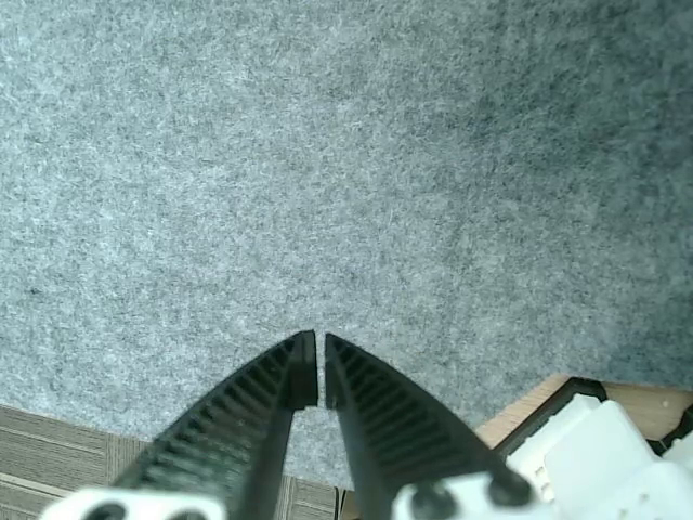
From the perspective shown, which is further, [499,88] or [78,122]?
[78,122]

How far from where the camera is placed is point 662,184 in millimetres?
201

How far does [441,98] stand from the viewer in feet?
0.677

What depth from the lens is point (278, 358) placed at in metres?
0.125

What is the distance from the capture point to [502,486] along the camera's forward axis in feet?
0.255

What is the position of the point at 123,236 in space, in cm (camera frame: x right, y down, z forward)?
(-11.3, -1.2, 25.0)

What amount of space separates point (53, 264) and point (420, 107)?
0.678 feet

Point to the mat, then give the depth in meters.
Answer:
[347, 163], 0.220 meters

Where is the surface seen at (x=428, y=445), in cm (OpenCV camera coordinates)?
(1.5, 3.4, 8.9)

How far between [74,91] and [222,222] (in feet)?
0.307

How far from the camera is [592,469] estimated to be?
0.600 feet

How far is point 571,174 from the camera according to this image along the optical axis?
20.6 cm

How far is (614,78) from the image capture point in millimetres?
194

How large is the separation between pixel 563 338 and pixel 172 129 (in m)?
0.204

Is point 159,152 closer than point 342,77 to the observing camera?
No

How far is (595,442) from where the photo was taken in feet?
0.633

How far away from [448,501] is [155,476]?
0.048 metres

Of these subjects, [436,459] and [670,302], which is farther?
[670,302]
